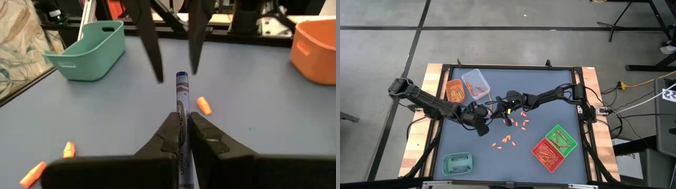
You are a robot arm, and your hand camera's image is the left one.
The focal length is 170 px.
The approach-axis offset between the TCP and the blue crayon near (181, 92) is 0.4 in.
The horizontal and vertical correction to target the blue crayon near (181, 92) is 0.1 in left and 0.7 in up.
